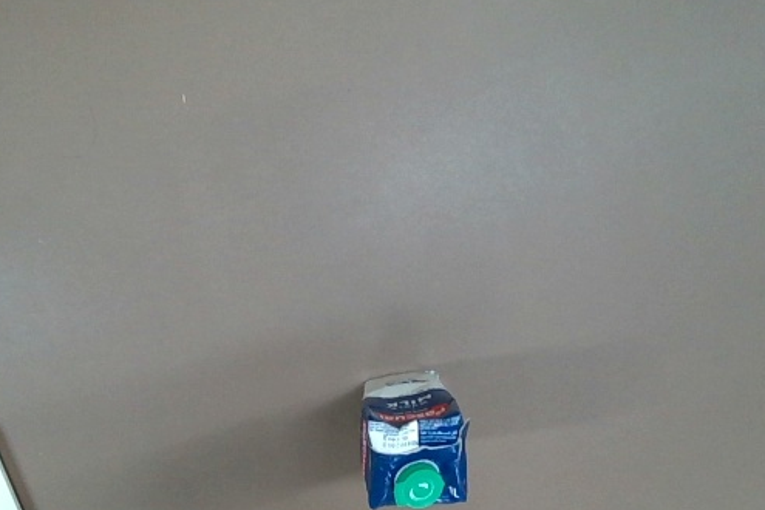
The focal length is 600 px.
[request] i wonder if the green cap seen at <418, 487> is wider than 0.081 m
[reply] No
